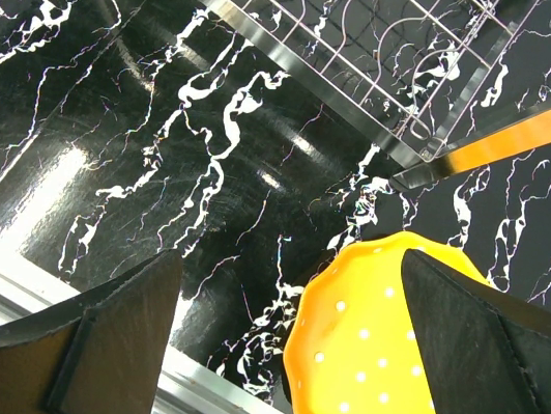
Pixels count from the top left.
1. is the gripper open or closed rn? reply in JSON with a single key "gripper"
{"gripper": "open"}
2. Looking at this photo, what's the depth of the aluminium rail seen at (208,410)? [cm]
about 32.4 centimeters
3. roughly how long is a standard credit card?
A standard credit card is about 85.6 mm long.
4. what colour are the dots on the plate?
white
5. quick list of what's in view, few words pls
dotted plate, wire rack, long-handled tool, marbled surface, metal rail, gripper fingers
